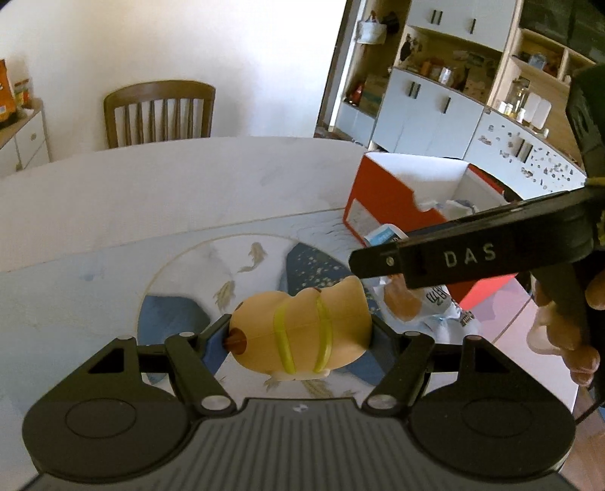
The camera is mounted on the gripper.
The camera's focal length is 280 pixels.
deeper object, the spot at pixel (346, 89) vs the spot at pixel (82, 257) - the spot at pixel (346, 89)
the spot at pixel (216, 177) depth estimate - 17.3 inches
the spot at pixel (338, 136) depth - 119.4 inches
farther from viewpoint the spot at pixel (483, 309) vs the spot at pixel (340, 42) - the spot at pixel (340, 42)
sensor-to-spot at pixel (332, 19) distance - 38.6 inches
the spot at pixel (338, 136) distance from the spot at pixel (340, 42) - 44.9 inches
